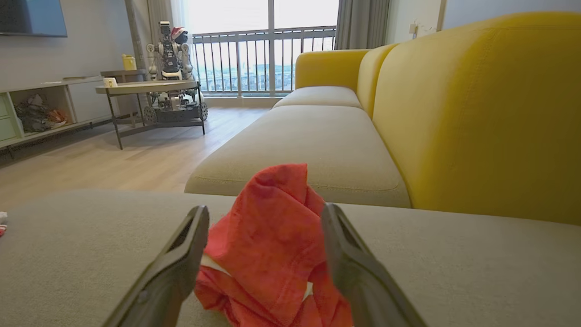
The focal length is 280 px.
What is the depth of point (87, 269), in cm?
32.3
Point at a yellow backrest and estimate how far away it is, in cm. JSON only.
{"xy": [499, 116], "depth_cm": 44.0}
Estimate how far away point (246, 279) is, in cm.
19.6
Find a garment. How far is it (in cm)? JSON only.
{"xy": [263, 281], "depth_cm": 19.7}
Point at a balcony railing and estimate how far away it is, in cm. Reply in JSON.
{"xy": [238, 62], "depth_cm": 345.6}
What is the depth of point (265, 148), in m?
0.826
